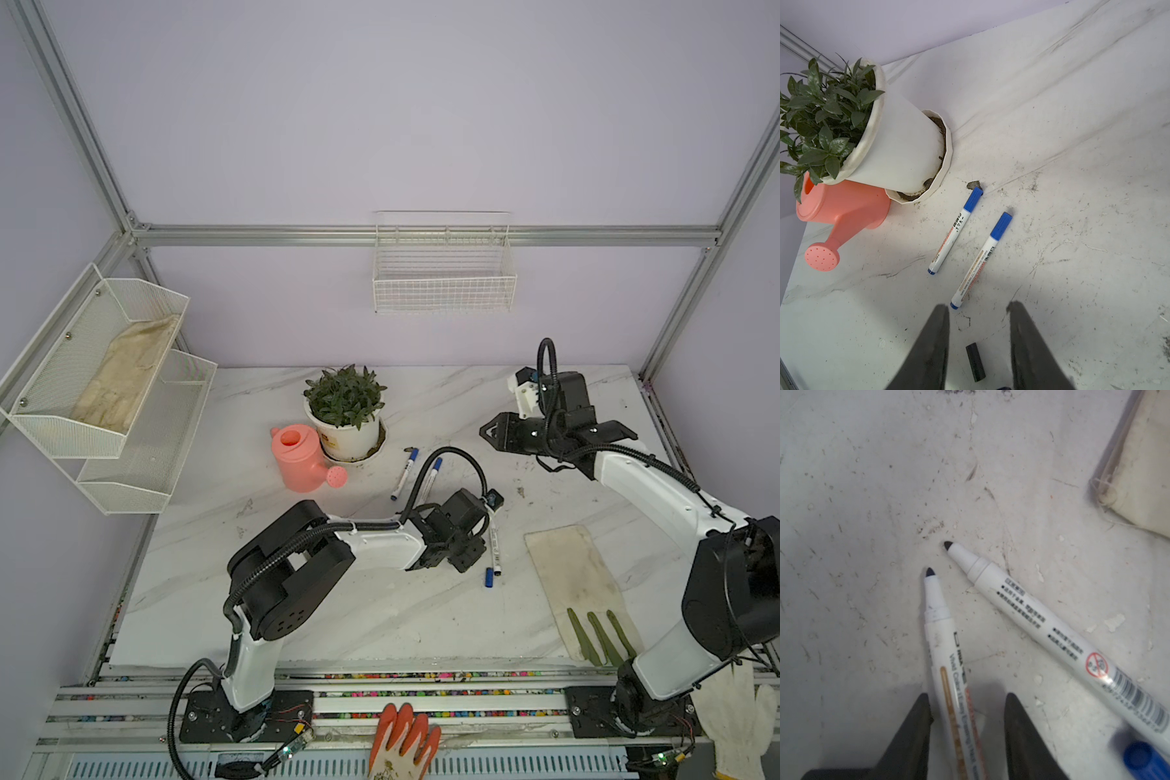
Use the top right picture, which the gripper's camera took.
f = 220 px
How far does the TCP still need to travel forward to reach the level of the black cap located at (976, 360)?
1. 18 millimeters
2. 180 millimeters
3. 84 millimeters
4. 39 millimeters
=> 3
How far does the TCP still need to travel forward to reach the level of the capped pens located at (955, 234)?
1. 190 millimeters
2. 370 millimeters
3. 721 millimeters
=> 1
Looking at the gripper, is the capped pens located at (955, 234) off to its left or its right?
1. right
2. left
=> 2
